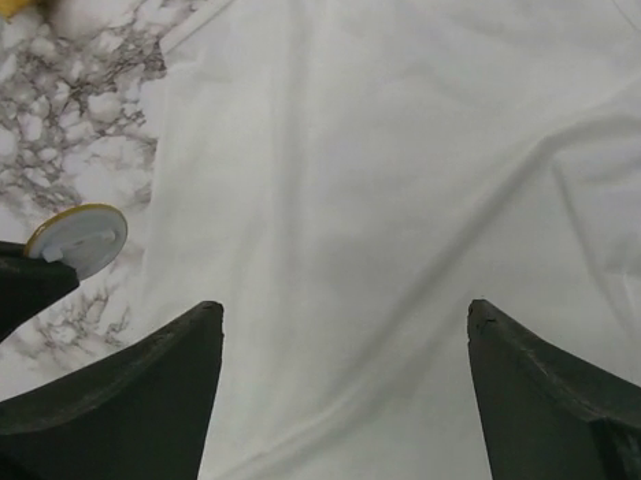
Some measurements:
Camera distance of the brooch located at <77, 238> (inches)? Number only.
8.8

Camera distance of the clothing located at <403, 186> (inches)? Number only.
10.9

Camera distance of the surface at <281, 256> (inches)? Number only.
12.5

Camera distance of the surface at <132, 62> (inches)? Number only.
15.7

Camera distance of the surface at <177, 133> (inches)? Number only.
14.6

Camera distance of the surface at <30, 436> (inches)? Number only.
2.7

